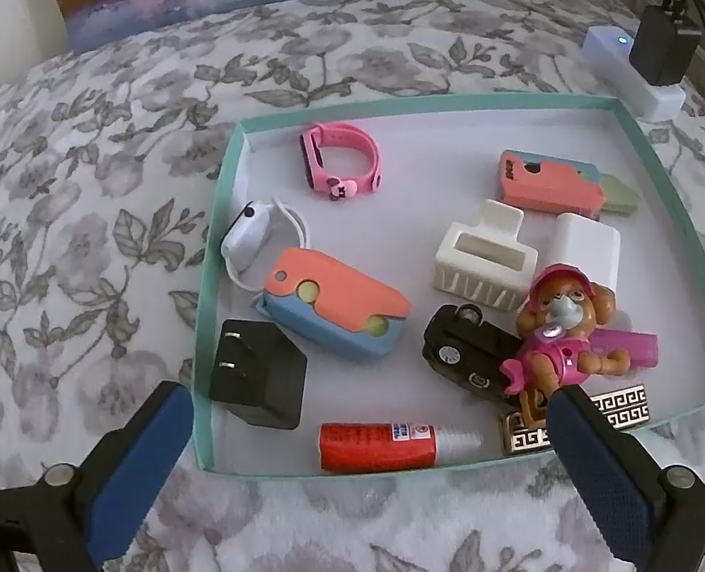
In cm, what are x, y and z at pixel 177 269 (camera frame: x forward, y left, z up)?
(26.5, 11.5, 1.0)

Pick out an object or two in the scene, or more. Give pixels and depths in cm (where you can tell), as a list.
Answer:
- pink watch band (339,165)
- pink toy dog (558,334): 16.3 cm
- white hair clip (483,255): 22.3 cm
- orange-and-blue case (333,302): 20.6 cm
- red glue tube (386,445): 17.9 cm
- black car key (462,350): 18.7 cm

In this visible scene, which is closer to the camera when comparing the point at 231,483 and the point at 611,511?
the point at 611,511

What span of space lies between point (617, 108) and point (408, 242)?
20.4 cm

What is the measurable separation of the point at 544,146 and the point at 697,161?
6.13 inches

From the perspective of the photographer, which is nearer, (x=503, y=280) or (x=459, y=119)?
(x=503, y=280)

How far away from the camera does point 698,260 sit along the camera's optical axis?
0.656 ft

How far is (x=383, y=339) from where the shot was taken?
0.205 m

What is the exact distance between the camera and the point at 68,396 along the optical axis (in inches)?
9.03

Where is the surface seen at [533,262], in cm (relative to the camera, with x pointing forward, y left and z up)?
(20.6, -9.4, 1.1)

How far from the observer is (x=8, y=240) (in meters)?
0.303

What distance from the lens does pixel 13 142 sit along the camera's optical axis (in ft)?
1.257

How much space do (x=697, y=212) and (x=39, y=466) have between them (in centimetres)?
50.2

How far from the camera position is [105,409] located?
0.735ft

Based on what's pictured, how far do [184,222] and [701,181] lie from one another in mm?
408

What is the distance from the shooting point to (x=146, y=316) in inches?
9.89

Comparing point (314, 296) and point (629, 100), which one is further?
point (629, 100)

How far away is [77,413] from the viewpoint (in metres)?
0.223
